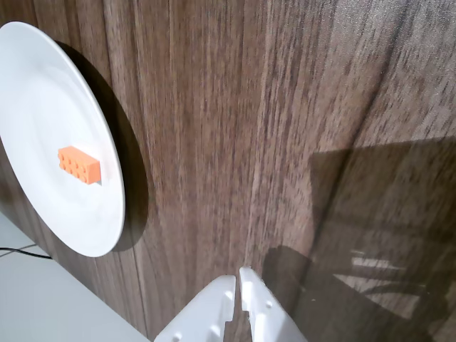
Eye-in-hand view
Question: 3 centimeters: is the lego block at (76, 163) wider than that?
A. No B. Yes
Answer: A. No

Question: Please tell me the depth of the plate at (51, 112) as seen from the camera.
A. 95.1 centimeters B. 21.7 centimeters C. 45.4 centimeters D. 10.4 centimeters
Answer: B. 21.7 centimeters

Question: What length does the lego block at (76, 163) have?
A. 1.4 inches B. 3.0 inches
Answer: A. 1.4 inches

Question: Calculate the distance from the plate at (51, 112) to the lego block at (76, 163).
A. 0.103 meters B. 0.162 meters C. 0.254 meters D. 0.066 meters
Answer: D. 0.066 meters

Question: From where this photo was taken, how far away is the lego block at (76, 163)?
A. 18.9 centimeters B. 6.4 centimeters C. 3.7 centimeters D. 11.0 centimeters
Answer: A. 18.9 centimeters

